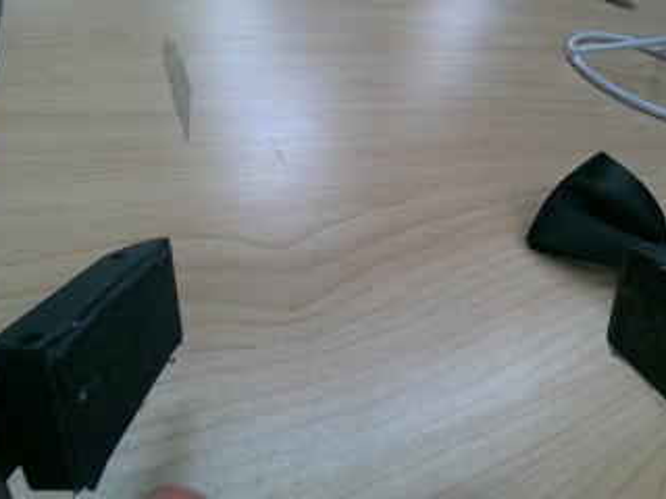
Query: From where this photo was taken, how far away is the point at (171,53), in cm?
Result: It's roughly 22.9cm from the lens.
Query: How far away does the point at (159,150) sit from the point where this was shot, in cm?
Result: 17.6cm, roughly.
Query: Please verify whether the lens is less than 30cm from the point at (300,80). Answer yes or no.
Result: Yes.
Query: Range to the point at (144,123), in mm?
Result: 186mm from the camera.
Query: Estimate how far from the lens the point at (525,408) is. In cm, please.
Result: About 12.7cm from the camera.
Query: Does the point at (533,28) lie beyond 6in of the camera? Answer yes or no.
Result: Yes.
